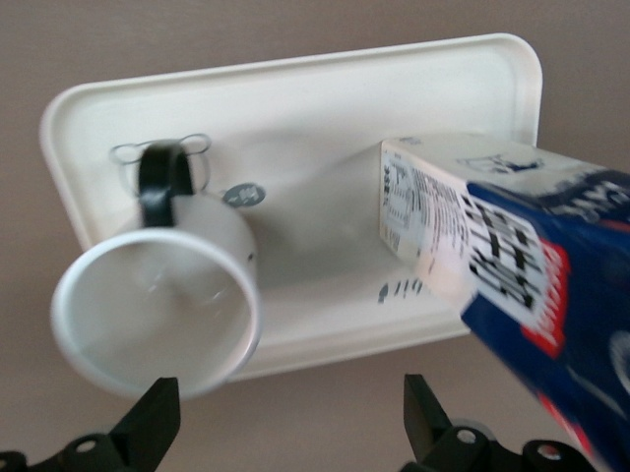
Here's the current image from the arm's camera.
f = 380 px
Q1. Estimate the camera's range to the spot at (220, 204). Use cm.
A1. 25.1 centimetres

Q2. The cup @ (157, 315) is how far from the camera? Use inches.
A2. 9.5 inches

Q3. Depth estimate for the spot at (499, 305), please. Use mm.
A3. 165 millimetres

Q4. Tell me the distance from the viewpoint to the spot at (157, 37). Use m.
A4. 0.217 metres

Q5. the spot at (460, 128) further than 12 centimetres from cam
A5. yes

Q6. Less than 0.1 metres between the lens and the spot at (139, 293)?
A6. no

